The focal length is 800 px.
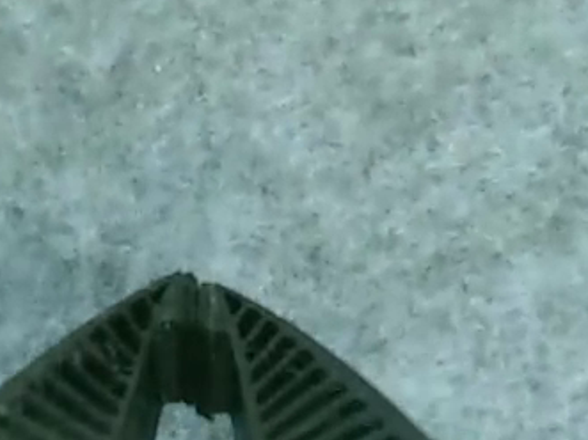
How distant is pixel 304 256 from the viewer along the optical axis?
140mm

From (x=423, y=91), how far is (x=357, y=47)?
0.014 m

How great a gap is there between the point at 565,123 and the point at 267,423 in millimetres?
80

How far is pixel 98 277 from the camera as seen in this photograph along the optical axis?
0.139 meters

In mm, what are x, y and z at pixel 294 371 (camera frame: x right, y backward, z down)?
(0, -105, 19)

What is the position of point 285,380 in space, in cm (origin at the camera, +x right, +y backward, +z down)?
(-0.1, -10.4, 2.0)

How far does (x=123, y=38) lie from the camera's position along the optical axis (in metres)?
0.143

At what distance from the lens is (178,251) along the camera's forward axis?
0.140 meters

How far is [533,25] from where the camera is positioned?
14.4cm

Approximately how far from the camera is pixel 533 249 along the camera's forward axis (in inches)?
5.56

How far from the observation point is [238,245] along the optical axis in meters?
0.140

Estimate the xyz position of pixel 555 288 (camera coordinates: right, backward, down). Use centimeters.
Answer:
(4.4, -14.1, 1.1)

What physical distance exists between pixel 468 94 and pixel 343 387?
0.064 m

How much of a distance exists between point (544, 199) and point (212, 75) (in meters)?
0.062

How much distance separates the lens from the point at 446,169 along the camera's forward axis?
0.142m

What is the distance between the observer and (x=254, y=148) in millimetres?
142

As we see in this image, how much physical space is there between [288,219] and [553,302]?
0.153 feet
